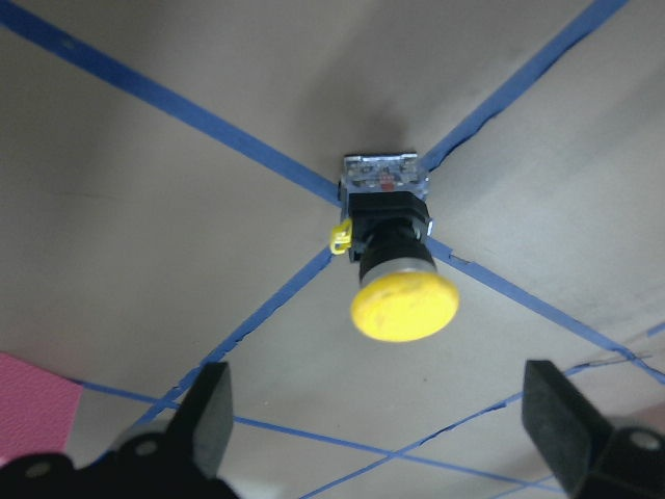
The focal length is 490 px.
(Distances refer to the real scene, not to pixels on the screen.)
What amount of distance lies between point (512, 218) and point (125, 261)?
198 mm

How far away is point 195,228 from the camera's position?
0.234 meters

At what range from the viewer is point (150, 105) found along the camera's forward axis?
0.184 meters

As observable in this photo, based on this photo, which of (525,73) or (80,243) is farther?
(80,243)

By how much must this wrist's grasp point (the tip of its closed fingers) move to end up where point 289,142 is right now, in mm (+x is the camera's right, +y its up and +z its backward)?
(-33, 82, -42)

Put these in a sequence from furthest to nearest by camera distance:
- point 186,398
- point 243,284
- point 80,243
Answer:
point 243,284
point 80,243
point 186,398

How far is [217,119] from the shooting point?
0.190 meters

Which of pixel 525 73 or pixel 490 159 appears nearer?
pixel 525 73

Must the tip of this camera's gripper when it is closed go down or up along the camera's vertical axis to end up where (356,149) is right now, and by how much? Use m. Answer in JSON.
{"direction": "up", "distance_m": 0.081}

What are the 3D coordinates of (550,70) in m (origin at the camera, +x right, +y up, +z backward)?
(0.080, 0.068, -0.185)

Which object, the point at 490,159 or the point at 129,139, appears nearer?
the point at 129,139

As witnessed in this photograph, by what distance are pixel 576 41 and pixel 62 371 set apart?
34.6 cm

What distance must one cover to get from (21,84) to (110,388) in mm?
237

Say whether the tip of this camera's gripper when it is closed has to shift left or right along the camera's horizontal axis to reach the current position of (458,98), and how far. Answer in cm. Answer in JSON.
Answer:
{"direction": "right", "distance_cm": 3.5}

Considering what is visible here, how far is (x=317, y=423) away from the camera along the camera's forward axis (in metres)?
0.416

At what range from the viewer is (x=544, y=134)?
0.679 ft

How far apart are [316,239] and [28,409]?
215 mm

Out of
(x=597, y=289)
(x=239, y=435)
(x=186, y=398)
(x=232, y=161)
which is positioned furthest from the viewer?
(x=239, y=435)

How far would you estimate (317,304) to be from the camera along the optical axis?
0.287 m

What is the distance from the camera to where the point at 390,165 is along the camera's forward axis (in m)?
0.206

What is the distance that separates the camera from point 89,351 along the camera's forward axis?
0.308 m

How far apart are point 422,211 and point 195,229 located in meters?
0.110

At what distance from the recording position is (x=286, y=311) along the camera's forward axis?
290 mm

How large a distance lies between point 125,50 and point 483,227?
0.582ft

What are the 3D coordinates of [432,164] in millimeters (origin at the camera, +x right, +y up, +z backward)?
(41, 37, -215)

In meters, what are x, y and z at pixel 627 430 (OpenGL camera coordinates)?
(0.060, -0.038, -0.101)

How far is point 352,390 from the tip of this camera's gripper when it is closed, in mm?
227
